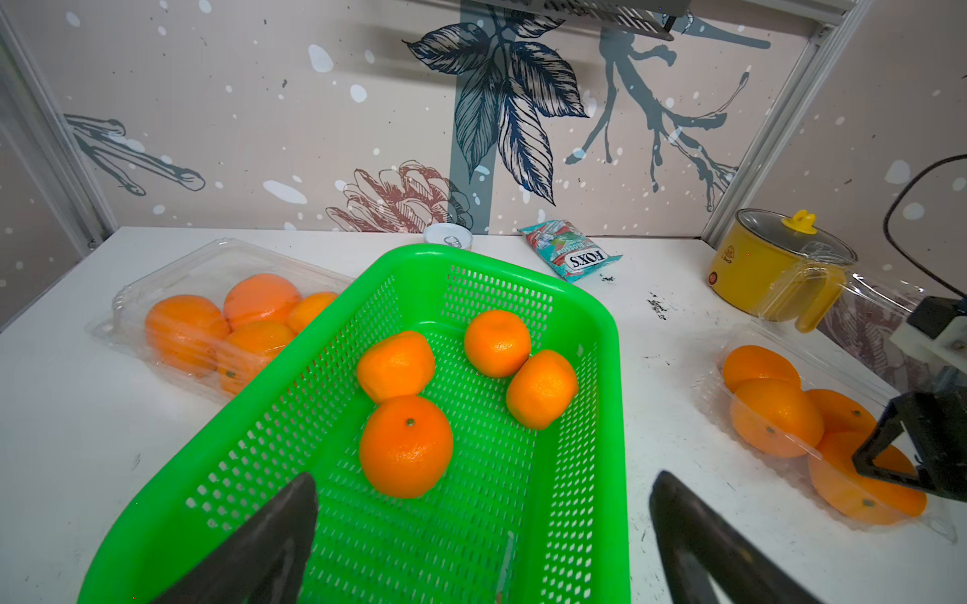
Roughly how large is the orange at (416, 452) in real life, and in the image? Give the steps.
Real size ≈ 7.2 cm
Edge pixels: (365, 427), (446, 467)
Size in the image = √((446 − 365)² + (467 − 427)²) = 90 px
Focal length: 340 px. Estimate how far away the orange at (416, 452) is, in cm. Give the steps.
Depth = focal length × real size ÷ size in the image = 340 × 7.2 ÷ 90 = 27.2 cm
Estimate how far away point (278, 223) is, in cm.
60.1
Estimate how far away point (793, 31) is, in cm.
60.9
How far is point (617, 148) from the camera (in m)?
0.676
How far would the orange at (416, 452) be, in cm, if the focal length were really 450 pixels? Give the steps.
Depth = focal length × real size ÷ size in the image = 450 × 7.2 ÷ 90 = 36.0 cm
